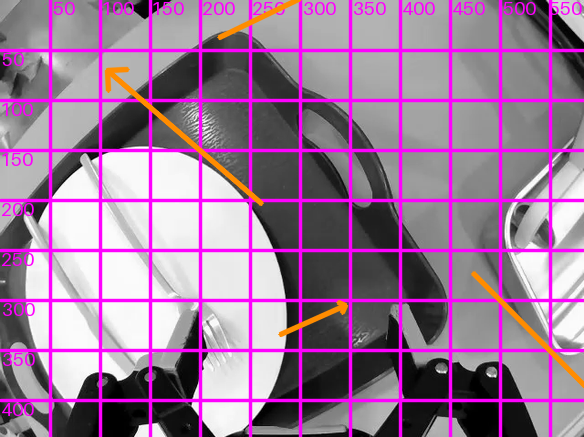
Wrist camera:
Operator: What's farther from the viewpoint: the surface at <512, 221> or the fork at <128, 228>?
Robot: The fork at <128, 228>
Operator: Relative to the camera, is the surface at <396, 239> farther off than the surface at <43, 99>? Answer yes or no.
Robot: No
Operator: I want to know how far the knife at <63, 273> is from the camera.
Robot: About 24.8 centimetres
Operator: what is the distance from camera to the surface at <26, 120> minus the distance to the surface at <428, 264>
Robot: About 113.0 centimetres
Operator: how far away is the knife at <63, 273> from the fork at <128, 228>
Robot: About 8.7 centimetres
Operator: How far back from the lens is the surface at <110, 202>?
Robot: About 24.4 centimetres
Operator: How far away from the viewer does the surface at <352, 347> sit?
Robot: About 23.2 centimetres
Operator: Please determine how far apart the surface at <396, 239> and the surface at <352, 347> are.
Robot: About 8.6 centimetres
